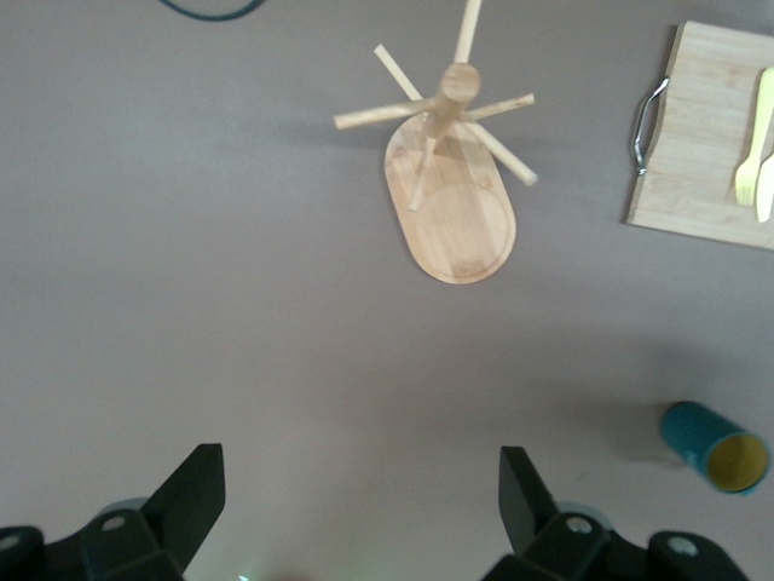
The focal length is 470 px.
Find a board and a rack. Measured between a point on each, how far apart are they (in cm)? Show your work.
Board: at (714, 147), depth ≈ 57.1 cm
Rack: at (452, 205), depth ≈ 59.0 cm
Gap in the image plane ≈ 32.7 cm
Depth gap = 59.0 - 57.1 = 1.9 cm
Total distance = √(gap in the image plane² + depth gap²) = √(32.7² + 1.9²) = 32.8 cm
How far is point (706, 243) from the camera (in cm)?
60.9
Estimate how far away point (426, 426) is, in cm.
65.6
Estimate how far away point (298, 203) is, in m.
0.599
